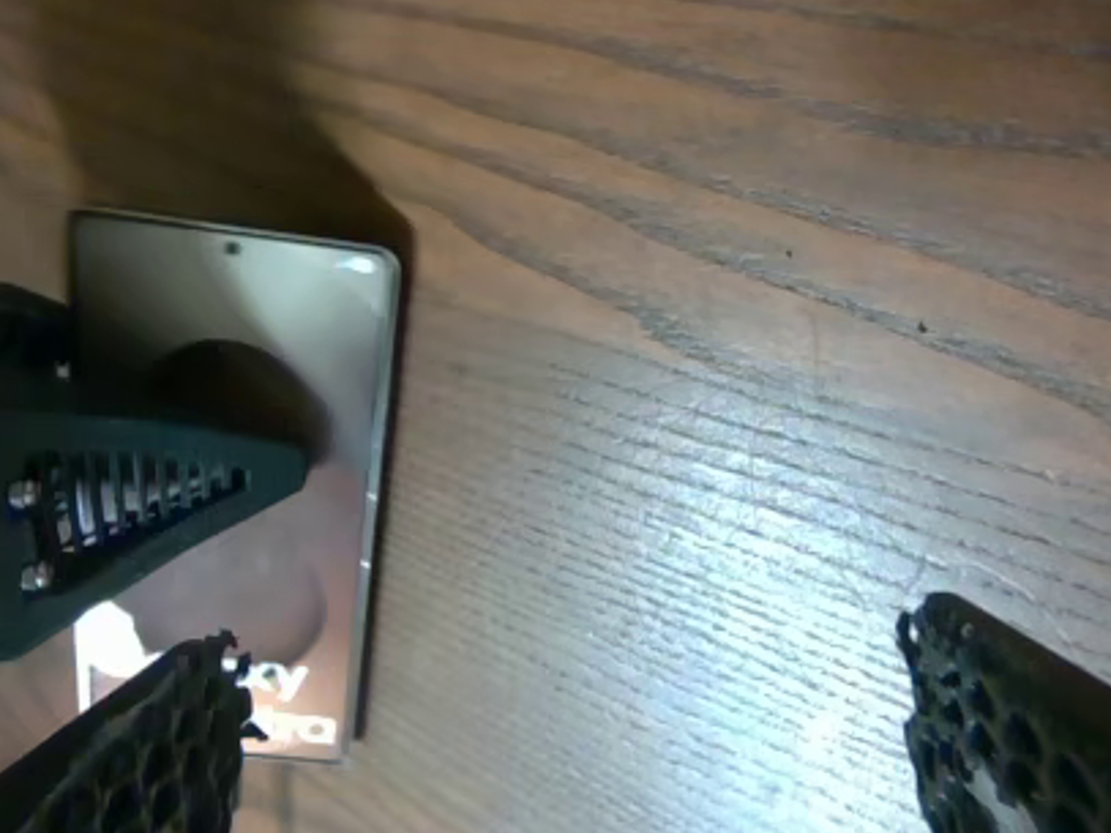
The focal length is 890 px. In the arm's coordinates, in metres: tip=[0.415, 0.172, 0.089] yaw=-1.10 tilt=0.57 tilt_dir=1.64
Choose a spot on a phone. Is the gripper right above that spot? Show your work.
Phone: at (238, 318)
Spot straight below the gripper: (788, 451)
Error right in the image: about -0.130 m
Error up in the image: about 0.019 m
Image right, in the arm's axes = (cos(yaw), sin(yaw)) = (cos(-1.10), sin(-1.10)) = (0.454, -0.891)
Image up, in the arm's axes = (-sin(yaw), cos(yaw)) = (0.891, 0.454)
Move = error right * image right + error up * image up = -0.130 * (0.454, -0.891) + 0.019 * (0.891, 0.454) = (-0.042, 0.124) m
Goal = tip + move = (0.415, 0.172) + (-0.042, 0.124) = (0.373, 0.296) m
Distance to move = sqrt((-0.042)^2 + 0.124^2) = 0.131 m
Lined up (within 0.02 m)? 0.131 >= 0.02, so no
